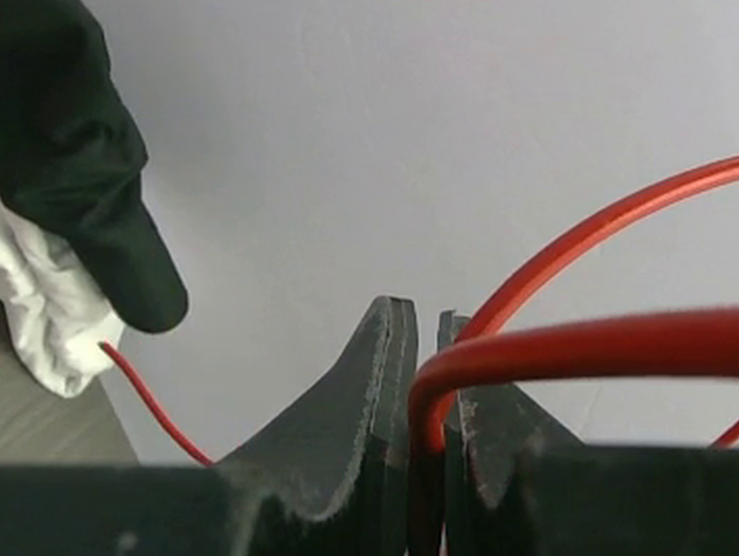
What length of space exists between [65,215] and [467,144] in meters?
0.270

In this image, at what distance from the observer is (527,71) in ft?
1.830

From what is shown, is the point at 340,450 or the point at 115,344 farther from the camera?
the point at 115,344

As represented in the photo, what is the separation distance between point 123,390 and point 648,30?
1.563 ft

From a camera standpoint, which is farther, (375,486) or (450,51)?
(450,51)

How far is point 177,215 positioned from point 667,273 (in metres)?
0.373

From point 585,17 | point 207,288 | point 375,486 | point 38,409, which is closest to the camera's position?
point 375,486

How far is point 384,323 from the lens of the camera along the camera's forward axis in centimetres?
12.7

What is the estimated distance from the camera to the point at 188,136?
2.065ft

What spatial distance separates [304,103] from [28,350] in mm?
253

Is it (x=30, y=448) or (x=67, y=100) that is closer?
(x=67, y=100)

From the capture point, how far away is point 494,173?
58.3 cm

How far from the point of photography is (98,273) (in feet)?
1.702

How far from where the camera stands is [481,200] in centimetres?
59.1

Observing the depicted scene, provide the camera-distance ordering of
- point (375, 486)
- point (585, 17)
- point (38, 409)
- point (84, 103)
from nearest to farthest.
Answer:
1. point (375, 486)
2. point (84, 103)
3. point (585, 17)
4. point (38, 409)

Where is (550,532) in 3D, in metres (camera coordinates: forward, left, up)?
(0.033, -0.007, -0.010)

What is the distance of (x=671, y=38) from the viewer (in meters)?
0.529

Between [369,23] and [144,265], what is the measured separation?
0.228 m

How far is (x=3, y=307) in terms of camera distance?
0.575 metres

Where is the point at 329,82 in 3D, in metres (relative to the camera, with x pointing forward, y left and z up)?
(0.593, 0.028, 0.143)

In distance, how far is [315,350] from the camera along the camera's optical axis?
65.4cm

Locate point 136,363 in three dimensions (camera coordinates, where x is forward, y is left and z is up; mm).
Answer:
(693, 189, -69)
